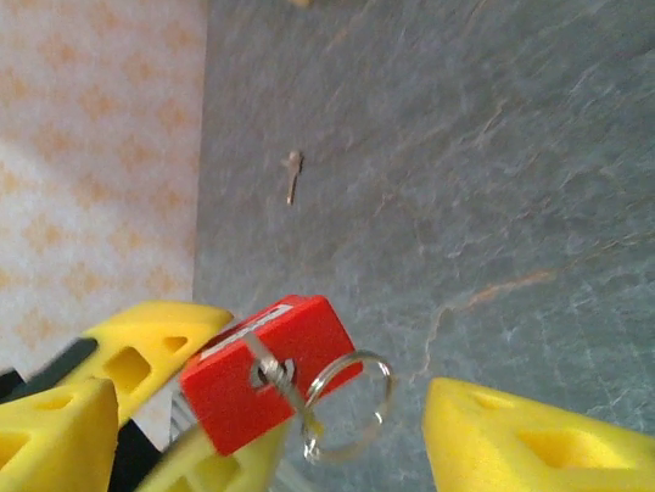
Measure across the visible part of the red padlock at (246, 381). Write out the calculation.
Real span: about 3.7 cm
Edges: (195, 413), (340, 323)
Apparent span = sqrt((340 - 195)^2 + (413 - 323)^2) = 171 px
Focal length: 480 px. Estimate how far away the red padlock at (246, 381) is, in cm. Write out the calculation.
Distance from the camera = focal length * real span / apparent span = 480 * 3.7 / 171 = 10.4 cm
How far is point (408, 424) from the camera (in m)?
0.311
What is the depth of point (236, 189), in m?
0.604
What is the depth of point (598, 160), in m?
0.216
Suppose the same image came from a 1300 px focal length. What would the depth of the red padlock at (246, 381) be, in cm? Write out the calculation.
Distance from the camera = focal length * real span / apparent span = 1300 * 3.7 / 171 = 28.1 cm
